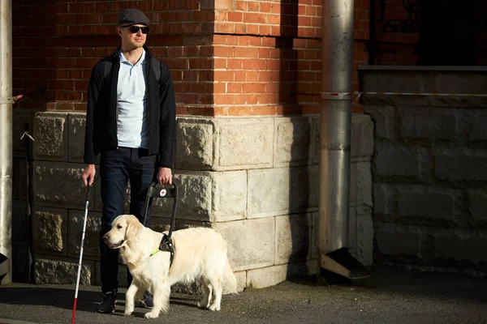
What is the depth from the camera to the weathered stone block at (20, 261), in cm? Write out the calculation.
Edges: (20, 244), (20, 282)
True size across the view: about 36.0 cm
Apparent size = 282 - 244 = 38 px
Focal length: about 1360 px
Depth = focal length * true size / apparent size = 1360 * 36.0 / 38 = 1288.4 cm
